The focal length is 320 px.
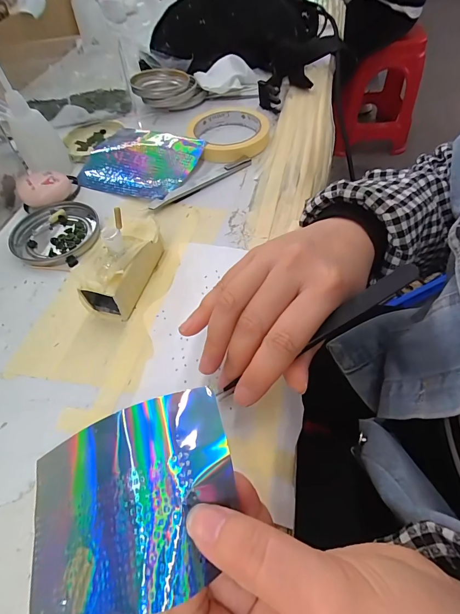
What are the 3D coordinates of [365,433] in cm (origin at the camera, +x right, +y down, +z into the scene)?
(12.7, 11.9, 30.0)

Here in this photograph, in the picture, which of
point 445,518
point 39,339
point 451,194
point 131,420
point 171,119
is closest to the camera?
point 131,420

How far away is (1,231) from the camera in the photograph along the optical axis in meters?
0.317

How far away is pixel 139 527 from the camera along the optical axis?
0.130m

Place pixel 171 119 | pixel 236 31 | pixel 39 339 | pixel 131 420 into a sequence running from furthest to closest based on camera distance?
pixel 236 31, pixel 171 119, pixel 39 339, pixel 131 420

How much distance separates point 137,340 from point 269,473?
0.126 metres

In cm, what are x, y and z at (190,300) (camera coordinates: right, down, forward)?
(-3.1, -0.5, 25.5)

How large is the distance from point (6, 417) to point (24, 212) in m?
0.211

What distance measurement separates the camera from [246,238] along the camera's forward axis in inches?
11.49

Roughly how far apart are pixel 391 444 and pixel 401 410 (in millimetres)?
33

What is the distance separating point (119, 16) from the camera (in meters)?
0.783

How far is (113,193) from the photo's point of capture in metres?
0.341

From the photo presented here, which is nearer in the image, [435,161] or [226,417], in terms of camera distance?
[226,417]

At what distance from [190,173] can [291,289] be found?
0.227 m

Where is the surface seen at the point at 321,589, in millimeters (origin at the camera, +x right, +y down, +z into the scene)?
(30, 92, 104)

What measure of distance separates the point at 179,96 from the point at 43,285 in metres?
0.313

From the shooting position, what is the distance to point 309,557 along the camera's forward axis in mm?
113

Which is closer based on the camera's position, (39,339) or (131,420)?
(131,420)

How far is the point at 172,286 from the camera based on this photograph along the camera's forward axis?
0.261 meters

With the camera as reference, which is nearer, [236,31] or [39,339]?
[39,339]

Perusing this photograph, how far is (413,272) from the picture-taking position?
6.35 inches

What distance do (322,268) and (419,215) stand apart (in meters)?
0.115

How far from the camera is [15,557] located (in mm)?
166
